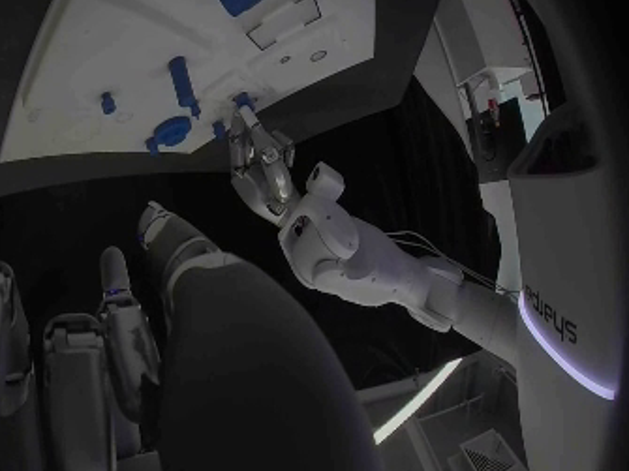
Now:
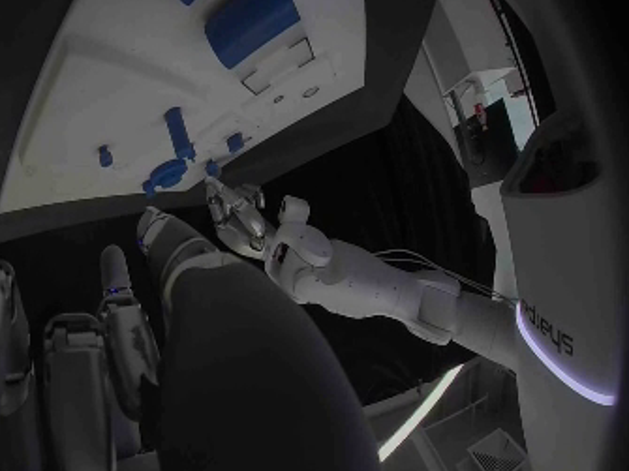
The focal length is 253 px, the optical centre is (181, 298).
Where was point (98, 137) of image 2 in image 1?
[101, 83]
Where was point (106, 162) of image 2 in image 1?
[108, 109]
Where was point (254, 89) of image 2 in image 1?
[260, 44]
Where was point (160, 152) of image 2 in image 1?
[164, 106]
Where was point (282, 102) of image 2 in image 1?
[289, 63]
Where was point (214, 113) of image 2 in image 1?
[220, 68]
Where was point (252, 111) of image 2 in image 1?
[258, 70]
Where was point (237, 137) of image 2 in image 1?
[243, 97]
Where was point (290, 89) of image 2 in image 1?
[297, 49]
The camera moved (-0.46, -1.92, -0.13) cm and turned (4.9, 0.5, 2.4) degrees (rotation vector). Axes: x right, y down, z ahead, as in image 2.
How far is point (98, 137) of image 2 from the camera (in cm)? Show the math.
In image 1: (101, 83)
Lens distortion: too large to triangulate
Depth by eye ~ 20.5 cm
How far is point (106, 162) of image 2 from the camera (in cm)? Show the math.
In image 1: (108, 109)
Lens distortion: too large to triangulate
Depth by eye ~ 22.1 cm
